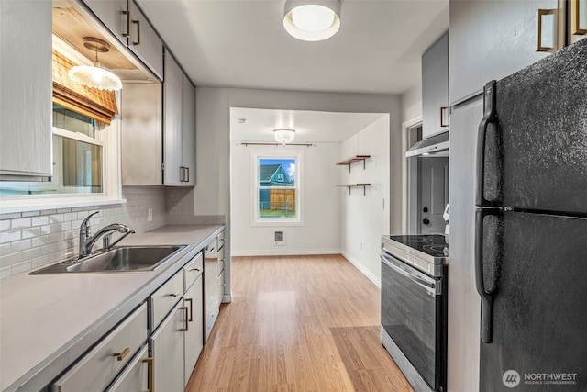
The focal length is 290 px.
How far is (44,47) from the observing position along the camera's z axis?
99 centimetres

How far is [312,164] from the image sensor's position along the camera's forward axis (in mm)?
5801

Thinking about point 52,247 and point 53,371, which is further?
point 52,247

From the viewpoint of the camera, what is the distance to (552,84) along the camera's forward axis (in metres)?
0.84

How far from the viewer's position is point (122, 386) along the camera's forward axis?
954mm

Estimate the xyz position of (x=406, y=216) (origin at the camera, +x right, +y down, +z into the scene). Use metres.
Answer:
(1.27, 0.23, 3.24)

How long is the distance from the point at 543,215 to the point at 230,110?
3.10 metres

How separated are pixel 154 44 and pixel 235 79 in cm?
104

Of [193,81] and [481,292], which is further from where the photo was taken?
[193,81]

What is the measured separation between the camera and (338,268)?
4766mm

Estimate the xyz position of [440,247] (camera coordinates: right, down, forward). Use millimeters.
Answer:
(957, 334, 1879)

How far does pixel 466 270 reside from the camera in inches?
55.4

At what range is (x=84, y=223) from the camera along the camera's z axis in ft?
5.27

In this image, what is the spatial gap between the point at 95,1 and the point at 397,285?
2.32 meters

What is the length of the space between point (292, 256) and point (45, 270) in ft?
14.7

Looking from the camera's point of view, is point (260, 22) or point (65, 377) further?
point (260, 22)

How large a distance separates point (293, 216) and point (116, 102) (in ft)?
13.4

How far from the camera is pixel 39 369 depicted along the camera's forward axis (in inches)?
24.2

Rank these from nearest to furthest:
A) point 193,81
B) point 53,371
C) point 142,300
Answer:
point 53,371 < point 142,300 < point 193,81

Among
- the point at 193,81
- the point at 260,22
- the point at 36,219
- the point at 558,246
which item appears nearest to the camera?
the point at 558,246

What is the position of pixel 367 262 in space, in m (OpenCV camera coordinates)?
(1.10, 0.99, 4.32)

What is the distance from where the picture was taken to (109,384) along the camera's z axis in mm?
884

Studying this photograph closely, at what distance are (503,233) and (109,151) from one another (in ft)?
8.10
